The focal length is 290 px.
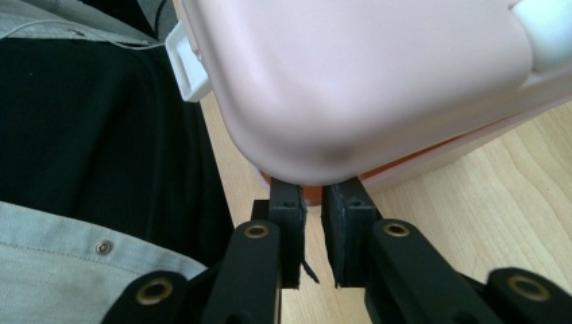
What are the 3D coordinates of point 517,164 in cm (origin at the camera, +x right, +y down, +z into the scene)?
(17.9, 0.2, 22.4)

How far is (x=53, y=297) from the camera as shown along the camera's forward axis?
18.1 cm

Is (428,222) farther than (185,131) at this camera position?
No

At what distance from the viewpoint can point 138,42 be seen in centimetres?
33.7

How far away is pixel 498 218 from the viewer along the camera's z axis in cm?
21.8

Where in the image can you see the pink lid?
[351, 81]

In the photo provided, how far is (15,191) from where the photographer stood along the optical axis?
0.191 metres

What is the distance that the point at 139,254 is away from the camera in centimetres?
21.6

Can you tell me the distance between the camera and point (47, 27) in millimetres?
258

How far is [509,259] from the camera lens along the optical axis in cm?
21.0

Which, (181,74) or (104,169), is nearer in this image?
(181,74)

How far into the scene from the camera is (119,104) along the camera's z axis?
0.261 meters

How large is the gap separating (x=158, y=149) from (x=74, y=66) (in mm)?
99

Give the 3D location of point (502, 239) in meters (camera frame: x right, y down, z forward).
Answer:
(0.159, 0.057, 0.214)

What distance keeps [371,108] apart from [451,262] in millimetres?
199

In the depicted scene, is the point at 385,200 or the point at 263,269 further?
the point at 385,200

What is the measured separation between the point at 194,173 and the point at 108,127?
3.24 inches

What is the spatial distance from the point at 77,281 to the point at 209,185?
0.129 meters
